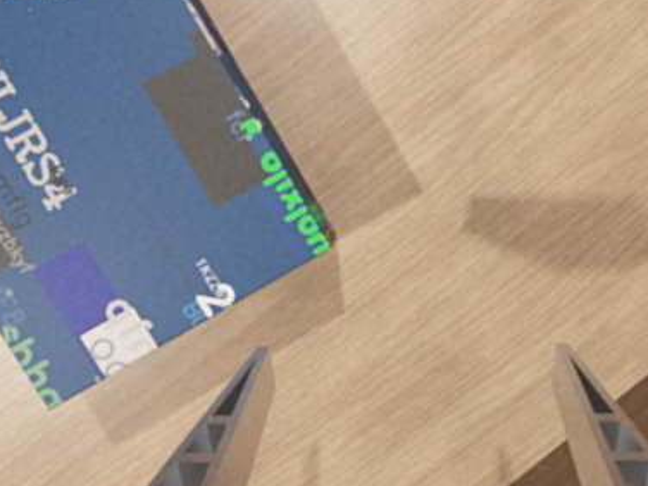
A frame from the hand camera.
What's the as-the-crow-flies distance from the spot at <461, 361> to the box located at <90, 157>? No need to be exact. Answer: 19 centimetres
Camera distance of the spot at <492, 104>? No need to be exact. Answer: 27 centimetres
Report the depth value at the spot at <510, 42>. No need to be exact. Answer: 27 centimetres
The box located at <90, 157> is how far from the camera? No need to be exact. Answer: 22 centimetres
Of the spot at <616, 307> and the spot at <140, 340>, which sits deeper in the scene? Answer: the spot at <616, 307>
